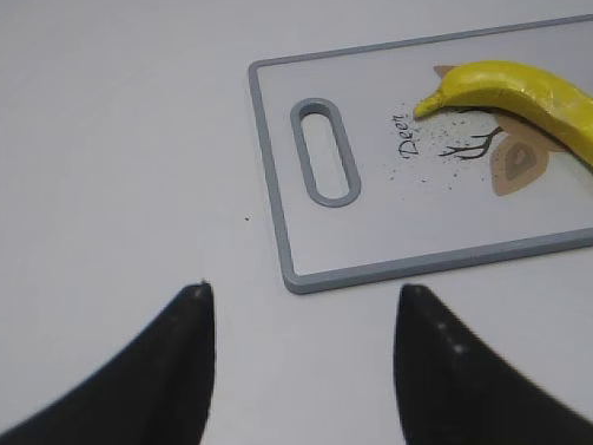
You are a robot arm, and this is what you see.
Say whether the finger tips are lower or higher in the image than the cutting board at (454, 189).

The finger tips are lower in the image.

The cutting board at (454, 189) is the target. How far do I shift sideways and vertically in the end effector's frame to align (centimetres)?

Go 11.1 centimetres right and 8.2 centimetres down.

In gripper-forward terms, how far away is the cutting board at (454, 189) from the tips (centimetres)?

Still 28.4 centimetres.

